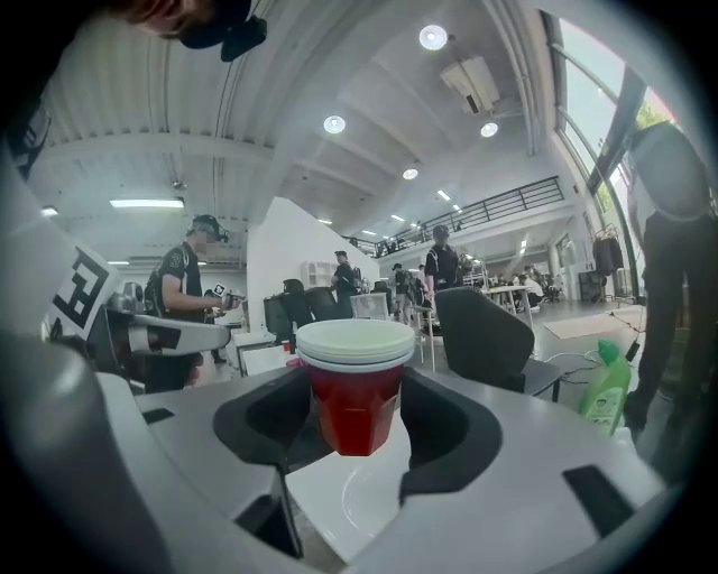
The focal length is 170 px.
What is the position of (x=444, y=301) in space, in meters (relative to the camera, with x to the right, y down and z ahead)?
(0.339, 0.069, 0.624)

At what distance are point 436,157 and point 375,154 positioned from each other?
2198 mm

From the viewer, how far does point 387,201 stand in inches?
264.04

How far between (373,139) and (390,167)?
1482 mm

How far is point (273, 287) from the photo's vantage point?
2994 millimetres

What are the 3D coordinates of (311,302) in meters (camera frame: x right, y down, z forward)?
(-0.494, 0.192, 1.702)

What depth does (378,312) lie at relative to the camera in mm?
2041

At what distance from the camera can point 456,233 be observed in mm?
4860

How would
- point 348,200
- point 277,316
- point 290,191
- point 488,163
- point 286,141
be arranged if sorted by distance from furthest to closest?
point 348,200
point 290,191
point 488,163
point 277,316
point 286,141

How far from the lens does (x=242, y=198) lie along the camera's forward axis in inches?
86.69

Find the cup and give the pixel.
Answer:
(355,387)

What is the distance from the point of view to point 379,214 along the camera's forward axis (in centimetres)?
705.8

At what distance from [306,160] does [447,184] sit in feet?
16.02

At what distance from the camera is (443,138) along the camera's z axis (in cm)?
400.2

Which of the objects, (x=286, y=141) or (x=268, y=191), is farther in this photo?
(x=268, y=191)

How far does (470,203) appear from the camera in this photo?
4666mm

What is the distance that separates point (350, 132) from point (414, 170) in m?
2.29

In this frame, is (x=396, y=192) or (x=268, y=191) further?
(x=396, y=192)
